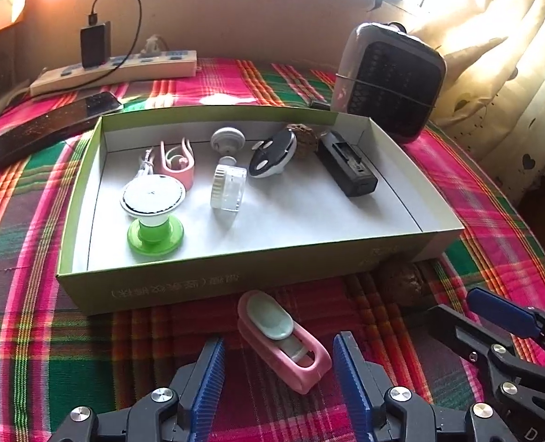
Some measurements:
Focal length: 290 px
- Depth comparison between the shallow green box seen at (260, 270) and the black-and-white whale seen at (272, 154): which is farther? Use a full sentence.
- As for the shallow green box seen at (260, 270) and the black-and-white whale seen at (272, 154), the farther away is the black-and-white whale.
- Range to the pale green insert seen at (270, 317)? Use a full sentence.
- The distance between the lens and the pale green insert seen at (270, 317) is 11.4 centimeters.
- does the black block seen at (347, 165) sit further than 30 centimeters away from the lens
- no
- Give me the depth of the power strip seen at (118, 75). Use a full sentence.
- The power strip seen at (118, 75) appears at a camera distance of 31.8 centimeters.
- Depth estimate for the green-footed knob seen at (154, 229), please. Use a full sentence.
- In this image, the depth of the green-footed knob seen at (154, 229) is roughly 14.4 centimeters.
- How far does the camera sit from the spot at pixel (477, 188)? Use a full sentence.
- Looking through the camera, the spot at pixel (477, 188) is about 31.6 centimeters away.
